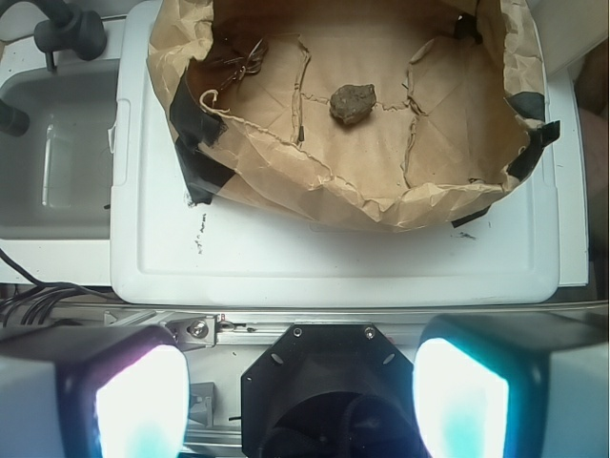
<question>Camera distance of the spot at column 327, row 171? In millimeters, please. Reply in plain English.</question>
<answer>Measured from the camera, the spot at column 327, row 171 is 156 millimeters away.</answer>
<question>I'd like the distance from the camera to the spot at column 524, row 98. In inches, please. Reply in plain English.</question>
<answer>The distance between the lens and the spot at column 524, row 98 is 6.8 inches.</answer>
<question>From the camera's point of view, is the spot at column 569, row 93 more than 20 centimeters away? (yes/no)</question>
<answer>yes</answer>
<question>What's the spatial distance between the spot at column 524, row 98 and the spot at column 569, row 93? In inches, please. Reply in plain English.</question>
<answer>Measured in 3D, the distance from the spot at column 524, row 98 to the spot at column 569, row 93 is 7.2 inches.</answer>
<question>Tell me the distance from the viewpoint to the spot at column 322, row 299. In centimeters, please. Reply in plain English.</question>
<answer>Seen from the camera, the spot at column 322, row 299 lies at a depth of 27.2 centimeters.</answer>
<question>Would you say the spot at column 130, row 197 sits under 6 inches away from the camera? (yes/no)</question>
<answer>no</answer>
